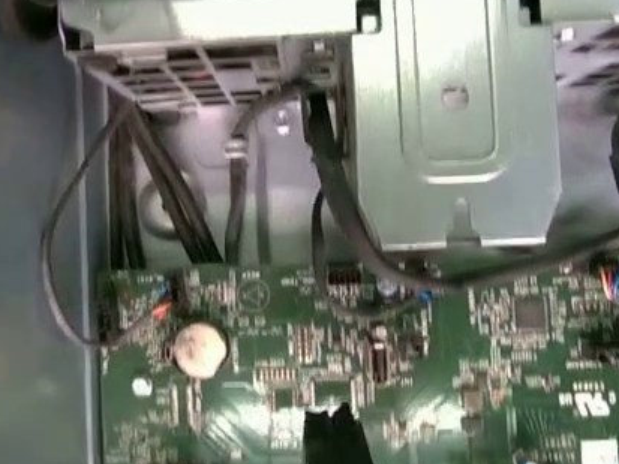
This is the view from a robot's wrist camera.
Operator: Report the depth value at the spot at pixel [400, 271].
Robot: 16.8 centimetres
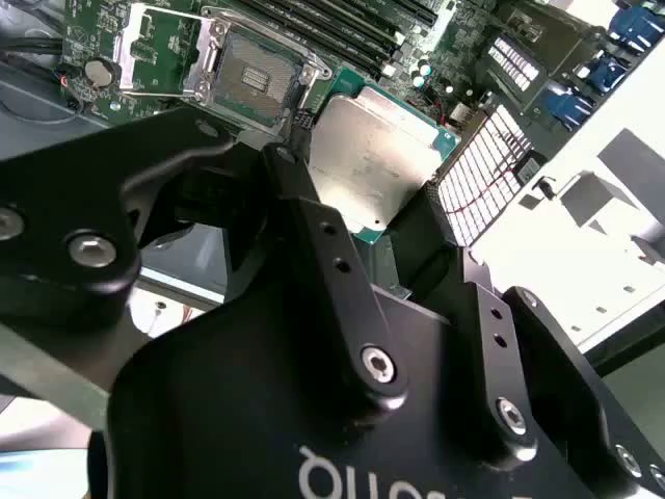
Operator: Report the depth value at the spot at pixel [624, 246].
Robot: 42.6 centimetres
